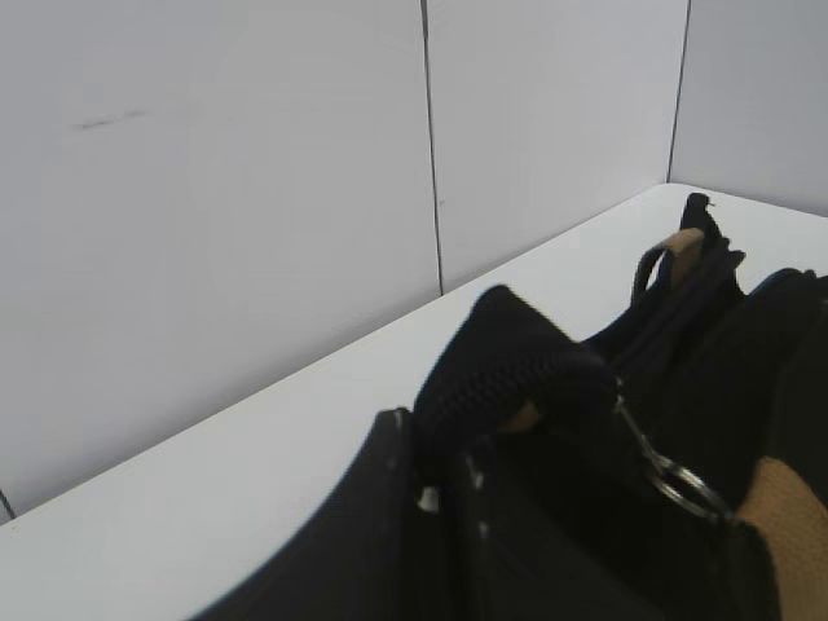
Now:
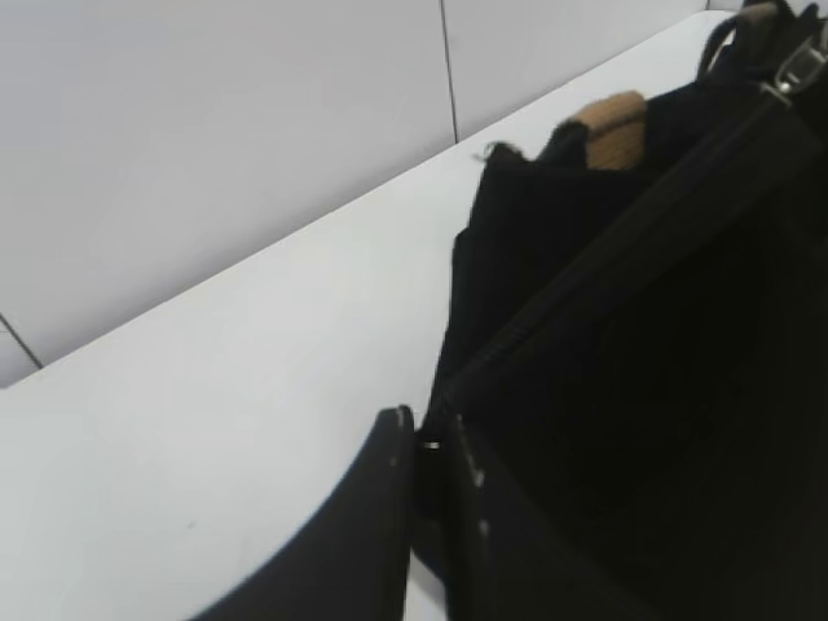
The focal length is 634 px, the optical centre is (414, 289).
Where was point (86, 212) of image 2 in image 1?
[84, 358]
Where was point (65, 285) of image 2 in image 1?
[52, 430]
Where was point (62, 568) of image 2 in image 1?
out of view
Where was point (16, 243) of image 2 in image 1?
[11, 388]
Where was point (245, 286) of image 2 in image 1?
[232, 433]
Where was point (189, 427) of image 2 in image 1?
[167, 586]
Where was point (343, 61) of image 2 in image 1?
[340, 221]
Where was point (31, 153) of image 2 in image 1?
[41, 302]
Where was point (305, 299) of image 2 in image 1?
[293, 447]
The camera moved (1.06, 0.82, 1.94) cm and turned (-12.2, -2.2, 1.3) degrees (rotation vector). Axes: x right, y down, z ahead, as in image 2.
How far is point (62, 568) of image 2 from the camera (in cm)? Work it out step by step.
Match in image 1: out of view, so can't triangulate
Estimated depth: about 31.5 cm
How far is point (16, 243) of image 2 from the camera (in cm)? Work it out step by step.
Match in image 1: (11, 388)
Lens distortion: small
Corrected for the turn = (11, 388) rotated by (12.2, 2.2, -1.3) degrees = (50, 260)
Shift in x = 50 - 16 = 34 px
Pixels from centre = 50 - 414 = -364 px
Depth = (focal length * move right - pixels from centre * move ahead) / shift = (634 * 1.06 - (-364) * 1.94) / 34 = (672.04 - (-706.16)) / 34 = 1378.2 / 34 = 40.5 cm
